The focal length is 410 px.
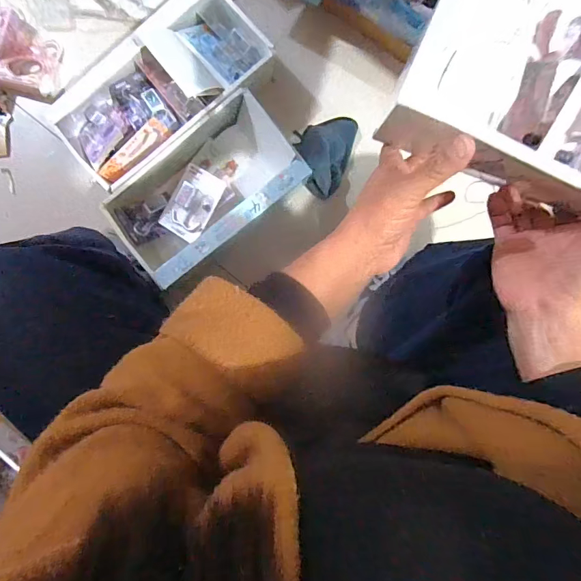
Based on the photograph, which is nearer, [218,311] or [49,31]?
[218,311]

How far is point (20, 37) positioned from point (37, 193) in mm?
315

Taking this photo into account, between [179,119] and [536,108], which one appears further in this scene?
[179,119]

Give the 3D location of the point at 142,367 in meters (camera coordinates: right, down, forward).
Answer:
(-0.112, 0.057, 0.297)

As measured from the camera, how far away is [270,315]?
12.47 inches

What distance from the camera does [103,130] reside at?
0.674 m

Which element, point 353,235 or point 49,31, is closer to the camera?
point 353,235

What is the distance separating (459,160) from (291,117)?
2.057 ft

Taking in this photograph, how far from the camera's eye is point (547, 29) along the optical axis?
1.131ft

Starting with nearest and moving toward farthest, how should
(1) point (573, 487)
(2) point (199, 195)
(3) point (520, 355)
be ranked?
(1) point (573, 487) → (3) point (520, 355) → (2) point (199, 195)

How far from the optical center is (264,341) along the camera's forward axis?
314mm

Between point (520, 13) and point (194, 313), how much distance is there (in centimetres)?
34.4

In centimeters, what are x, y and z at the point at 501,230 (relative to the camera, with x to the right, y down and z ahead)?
(18.2, -5.5, 39.4)

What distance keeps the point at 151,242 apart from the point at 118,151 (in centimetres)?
17.5

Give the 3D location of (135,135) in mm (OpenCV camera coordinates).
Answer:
(-281, -281, 693)

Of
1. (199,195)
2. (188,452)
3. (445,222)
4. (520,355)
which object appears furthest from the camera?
(445,222)

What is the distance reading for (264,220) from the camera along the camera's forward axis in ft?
2.545

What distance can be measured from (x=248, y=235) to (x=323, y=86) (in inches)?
13.10

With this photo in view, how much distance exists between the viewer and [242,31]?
0.724m

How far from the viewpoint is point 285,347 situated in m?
0.320

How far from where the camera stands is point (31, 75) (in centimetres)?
71.8

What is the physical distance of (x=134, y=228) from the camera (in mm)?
719

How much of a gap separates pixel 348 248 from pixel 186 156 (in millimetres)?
540
